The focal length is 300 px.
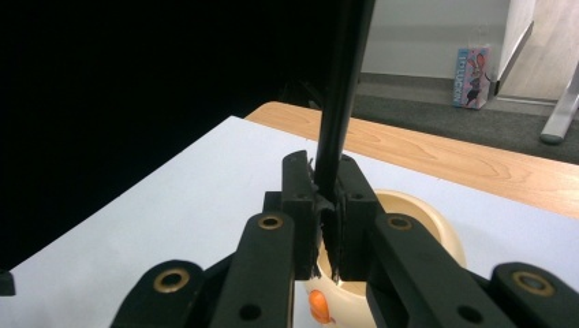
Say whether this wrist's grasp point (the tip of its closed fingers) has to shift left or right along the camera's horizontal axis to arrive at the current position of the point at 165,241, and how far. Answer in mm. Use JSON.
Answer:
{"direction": "left", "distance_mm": 163}

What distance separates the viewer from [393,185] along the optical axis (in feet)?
1.132

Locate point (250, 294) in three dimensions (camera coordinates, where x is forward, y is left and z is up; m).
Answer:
(0.051, 0.007, -0.023)

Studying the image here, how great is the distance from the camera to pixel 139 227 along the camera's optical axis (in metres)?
0.402

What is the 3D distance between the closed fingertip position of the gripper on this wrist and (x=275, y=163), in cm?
32.4

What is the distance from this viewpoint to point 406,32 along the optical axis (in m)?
1.505

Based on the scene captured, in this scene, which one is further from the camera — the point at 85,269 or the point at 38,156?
the point at 38,156

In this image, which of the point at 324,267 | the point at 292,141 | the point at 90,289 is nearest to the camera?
the point at 324,267

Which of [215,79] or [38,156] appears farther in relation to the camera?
[215,79]

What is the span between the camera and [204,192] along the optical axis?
0.425 metres

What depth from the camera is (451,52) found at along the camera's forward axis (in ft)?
4.670

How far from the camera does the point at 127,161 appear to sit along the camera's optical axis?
2.844 ft

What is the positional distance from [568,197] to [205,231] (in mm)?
396

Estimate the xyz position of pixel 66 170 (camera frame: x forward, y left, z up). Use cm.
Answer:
(75.5, 57.1, -1.7)

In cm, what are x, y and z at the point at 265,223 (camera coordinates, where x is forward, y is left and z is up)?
(7.4, 0.6, -1.5)

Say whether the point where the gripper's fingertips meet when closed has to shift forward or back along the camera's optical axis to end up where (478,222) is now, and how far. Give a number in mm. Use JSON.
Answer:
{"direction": "forward", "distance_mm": 170}

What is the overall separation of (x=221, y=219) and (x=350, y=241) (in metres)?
0.316

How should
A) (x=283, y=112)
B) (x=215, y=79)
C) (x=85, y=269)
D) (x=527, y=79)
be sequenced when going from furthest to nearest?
(x=527, y=79) → (x=215, y=79) → (x=283, y=112) → (x=85, y=269)

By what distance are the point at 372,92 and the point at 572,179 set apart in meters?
1.551

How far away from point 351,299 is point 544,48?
2133 mm

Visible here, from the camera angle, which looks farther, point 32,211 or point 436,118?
point 436,118

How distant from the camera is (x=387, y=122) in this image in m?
1.543

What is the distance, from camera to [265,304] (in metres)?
0.050

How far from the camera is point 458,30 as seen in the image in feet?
4.426

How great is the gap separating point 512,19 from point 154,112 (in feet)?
4.950

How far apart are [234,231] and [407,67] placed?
1.575 metres

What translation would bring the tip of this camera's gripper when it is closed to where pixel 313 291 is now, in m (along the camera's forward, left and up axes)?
(0.064, -0.006, -0.070)
